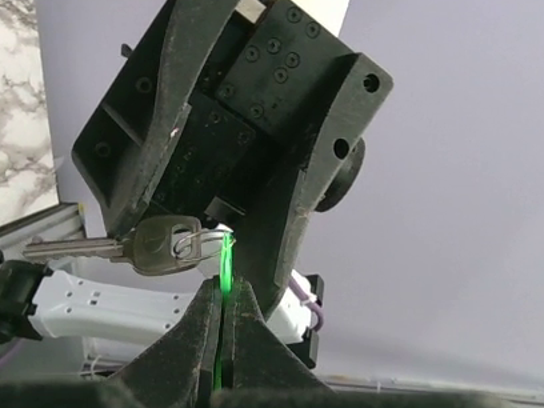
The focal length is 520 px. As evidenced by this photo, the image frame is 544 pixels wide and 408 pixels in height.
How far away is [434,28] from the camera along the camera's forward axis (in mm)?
704

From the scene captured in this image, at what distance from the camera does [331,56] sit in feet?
0.74

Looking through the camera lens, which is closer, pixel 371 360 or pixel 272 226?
pixel 272 226

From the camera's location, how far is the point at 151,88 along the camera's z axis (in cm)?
20.0

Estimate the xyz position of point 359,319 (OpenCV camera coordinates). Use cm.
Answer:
(13.8, 18.3, 82.8)

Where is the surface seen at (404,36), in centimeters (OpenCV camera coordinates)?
(17.7, -22.4, 71.3)

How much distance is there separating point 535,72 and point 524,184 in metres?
0.15

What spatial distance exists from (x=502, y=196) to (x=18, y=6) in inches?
28.91

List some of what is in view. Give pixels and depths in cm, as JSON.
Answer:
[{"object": "tag", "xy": [226, 271], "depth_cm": 13.9}, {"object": "silver-grey key", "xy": [152, 247], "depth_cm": 14.9}]

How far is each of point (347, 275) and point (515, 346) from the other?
10.59 inches

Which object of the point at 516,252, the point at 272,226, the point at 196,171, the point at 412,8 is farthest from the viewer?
the point at 516,252

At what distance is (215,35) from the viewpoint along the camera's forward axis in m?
0.19

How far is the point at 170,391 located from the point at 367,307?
78.0 centimetres

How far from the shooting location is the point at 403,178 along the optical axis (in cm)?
76.0

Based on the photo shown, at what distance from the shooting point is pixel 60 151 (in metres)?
0.85

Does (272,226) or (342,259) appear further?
(342,259)

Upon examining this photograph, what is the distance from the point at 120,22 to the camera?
0.80 meters

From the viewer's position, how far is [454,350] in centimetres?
80.8
